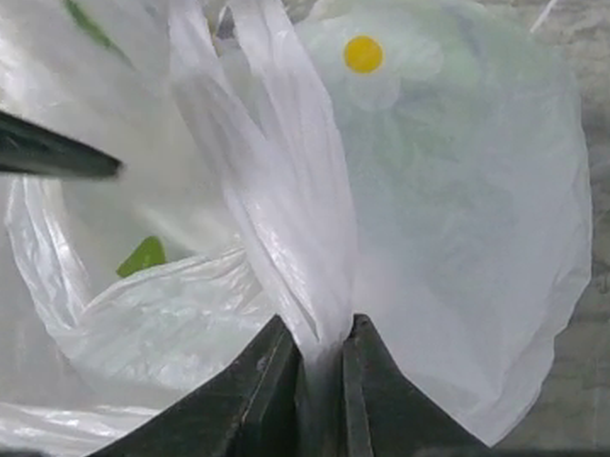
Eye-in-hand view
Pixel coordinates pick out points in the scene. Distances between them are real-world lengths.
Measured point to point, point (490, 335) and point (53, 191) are 119 mm apart.
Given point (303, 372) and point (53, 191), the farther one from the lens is point (53, 191).
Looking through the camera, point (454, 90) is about 217 mm away.
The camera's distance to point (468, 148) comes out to 209 mm.
